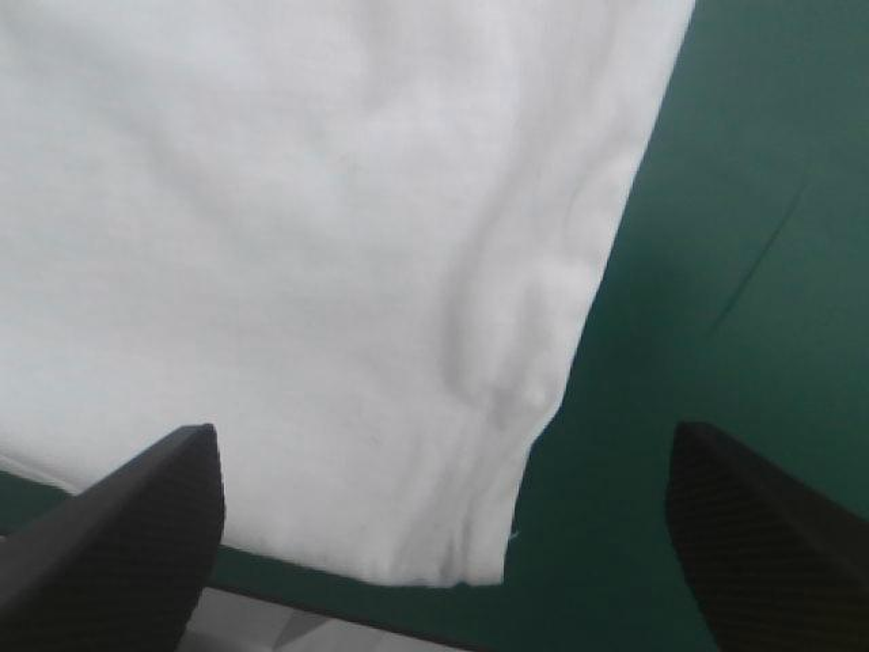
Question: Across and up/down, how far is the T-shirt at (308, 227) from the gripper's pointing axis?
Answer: Left by 35 mm; up by 26 mm.

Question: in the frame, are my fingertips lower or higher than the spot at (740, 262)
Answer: Lower.

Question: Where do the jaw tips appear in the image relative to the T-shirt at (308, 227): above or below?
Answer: Below.

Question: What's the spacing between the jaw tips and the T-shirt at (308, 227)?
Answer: 86 mm.

